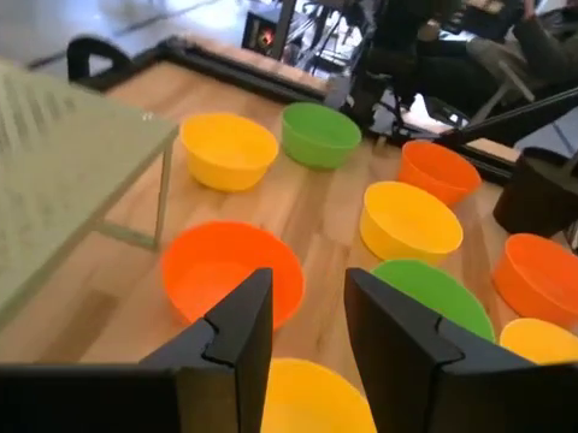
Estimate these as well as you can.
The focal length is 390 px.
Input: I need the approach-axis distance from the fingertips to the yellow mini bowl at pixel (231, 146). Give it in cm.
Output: 42.6 centimetres
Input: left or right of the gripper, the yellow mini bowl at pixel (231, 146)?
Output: left
